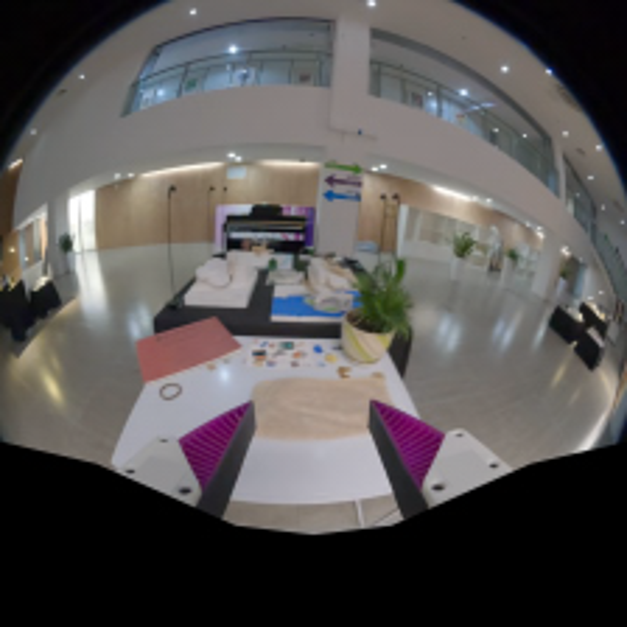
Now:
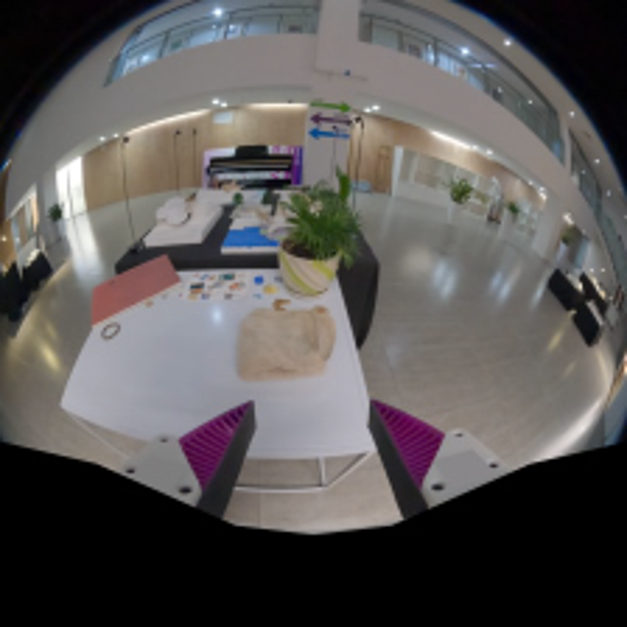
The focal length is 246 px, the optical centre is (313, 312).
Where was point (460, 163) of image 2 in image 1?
[461, 216]
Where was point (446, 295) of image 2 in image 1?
[453, 348]
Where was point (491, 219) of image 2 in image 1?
[491, 269]
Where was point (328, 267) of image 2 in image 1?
[387, 339]
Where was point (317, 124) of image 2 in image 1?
[331, 186]
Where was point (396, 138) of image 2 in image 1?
[400, 196]
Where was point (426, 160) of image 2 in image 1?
[429, 217]
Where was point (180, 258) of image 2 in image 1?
[229, 322]
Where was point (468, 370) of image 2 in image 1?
[482, 417]
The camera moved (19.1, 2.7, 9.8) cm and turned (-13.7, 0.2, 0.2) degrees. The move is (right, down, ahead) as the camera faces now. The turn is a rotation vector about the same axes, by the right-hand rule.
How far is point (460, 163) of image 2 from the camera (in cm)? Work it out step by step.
Match in image 1: (461, 216)
Lens distortion: too large to triangulate
Depth by eye ≈ 478.5 cm
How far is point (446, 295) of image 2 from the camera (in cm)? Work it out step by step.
Match in image 1: (453, 348)
Lens distortion: too large to triangulate
Depth by eye ≈ 232.5 cm
